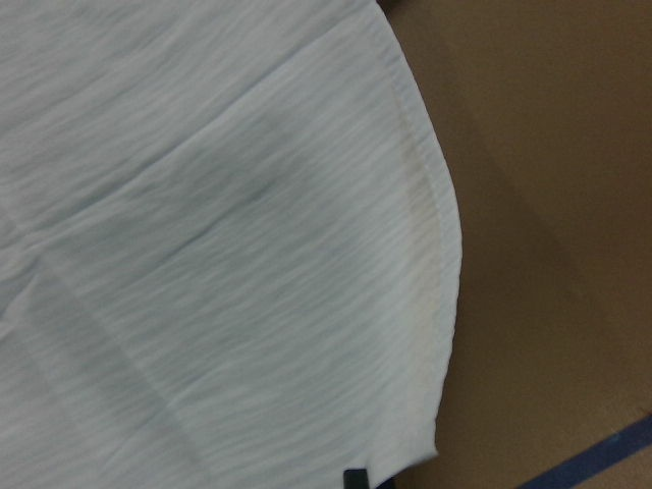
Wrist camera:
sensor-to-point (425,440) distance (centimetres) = 16.8
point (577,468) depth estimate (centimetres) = 16.9
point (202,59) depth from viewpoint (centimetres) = 17.6
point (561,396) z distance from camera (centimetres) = 17.0
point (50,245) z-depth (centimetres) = 17.7
